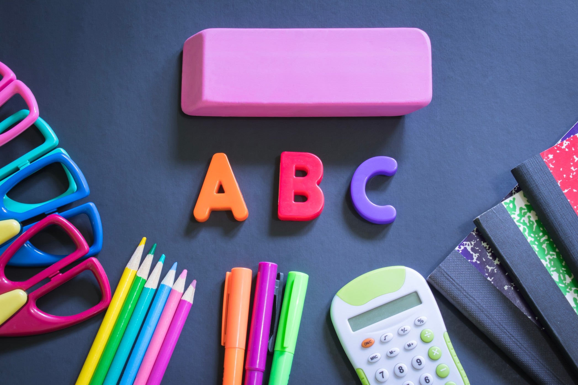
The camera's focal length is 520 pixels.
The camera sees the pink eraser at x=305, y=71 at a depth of 25.6 centimeters.
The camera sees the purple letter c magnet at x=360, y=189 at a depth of 25.6 centimeters.
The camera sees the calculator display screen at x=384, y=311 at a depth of 24.4 centimeters.
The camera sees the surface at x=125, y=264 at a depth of 25.6 centimeters.
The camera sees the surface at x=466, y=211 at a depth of 26.2 centimeters.
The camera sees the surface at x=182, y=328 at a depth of 24.7 centimeters.
